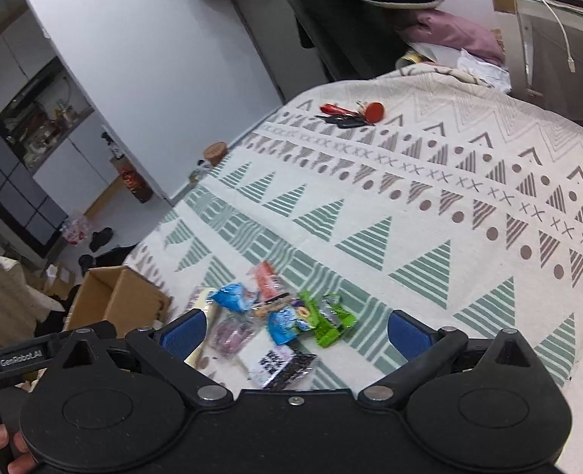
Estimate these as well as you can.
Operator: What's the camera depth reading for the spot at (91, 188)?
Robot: 2.133 metres
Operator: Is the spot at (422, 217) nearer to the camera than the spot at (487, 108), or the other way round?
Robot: The spot at (422, 217)
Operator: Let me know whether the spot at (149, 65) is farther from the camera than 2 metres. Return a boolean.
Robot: False
